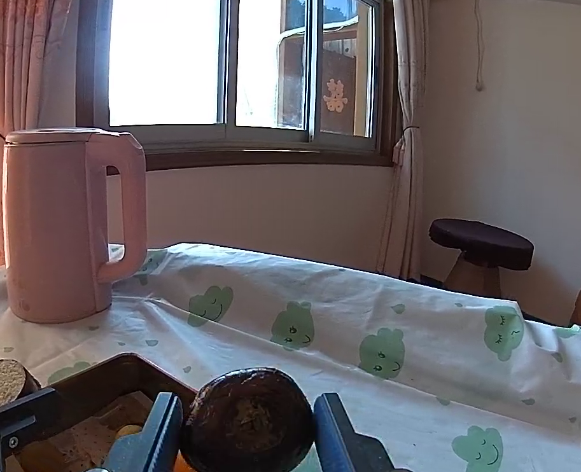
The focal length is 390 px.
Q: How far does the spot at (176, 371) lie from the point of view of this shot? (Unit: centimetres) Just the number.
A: 32
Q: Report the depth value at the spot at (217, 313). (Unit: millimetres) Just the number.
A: 406
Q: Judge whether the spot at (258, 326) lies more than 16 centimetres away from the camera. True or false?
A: true
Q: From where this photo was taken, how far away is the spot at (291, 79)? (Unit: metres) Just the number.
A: 1.78
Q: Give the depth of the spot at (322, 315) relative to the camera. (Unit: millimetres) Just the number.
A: 377
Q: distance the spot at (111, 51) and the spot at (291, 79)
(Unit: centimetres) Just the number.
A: 90
